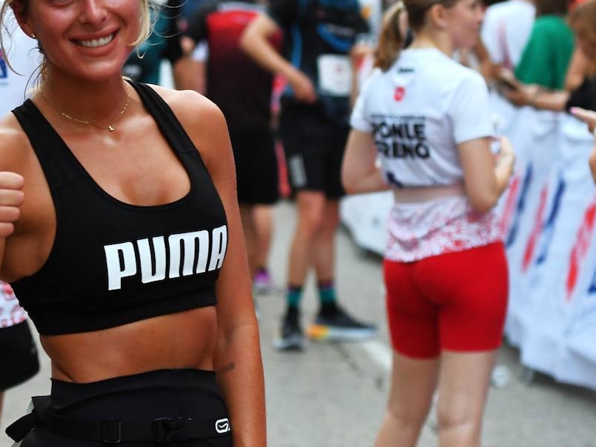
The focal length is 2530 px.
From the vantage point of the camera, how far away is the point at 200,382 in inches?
192

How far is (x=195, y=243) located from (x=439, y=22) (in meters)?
3.72

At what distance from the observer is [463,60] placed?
471 inches

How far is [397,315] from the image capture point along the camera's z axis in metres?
8.53

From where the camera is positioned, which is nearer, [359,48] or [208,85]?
[359,48]

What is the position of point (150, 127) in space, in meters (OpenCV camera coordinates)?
(-0.29, -0.19, 5.02)

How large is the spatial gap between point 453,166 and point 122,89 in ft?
10.9

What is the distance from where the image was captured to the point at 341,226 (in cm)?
2220

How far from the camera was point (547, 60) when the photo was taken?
14.4m

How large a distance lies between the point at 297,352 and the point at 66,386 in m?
9.73

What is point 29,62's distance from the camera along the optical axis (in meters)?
7.12

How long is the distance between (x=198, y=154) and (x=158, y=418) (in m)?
0.64

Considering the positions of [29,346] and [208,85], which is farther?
[208,85]

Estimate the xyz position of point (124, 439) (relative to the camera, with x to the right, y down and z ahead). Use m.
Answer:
(-0.32, 0.40, 4.61)

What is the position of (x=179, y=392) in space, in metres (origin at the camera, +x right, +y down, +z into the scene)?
(-0.22, 0.32, 4.76)

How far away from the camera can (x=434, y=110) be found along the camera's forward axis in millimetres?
8108

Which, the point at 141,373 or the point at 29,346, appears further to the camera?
the point at 29,346

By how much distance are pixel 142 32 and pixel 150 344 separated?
631mm

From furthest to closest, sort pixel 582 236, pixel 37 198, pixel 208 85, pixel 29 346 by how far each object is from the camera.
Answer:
pixel 208 85, pixel 582 236, pixel 29 346, pixel 37 198

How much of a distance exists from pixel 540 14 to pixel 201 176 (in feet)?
32.6

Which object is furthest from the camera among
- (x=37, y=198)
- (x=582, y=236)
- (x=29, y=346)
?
(x=582, y=236)

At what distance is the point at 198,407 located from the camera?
15.8 feet

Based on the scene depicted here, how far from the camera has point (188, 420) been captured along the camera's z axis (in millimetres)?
4743
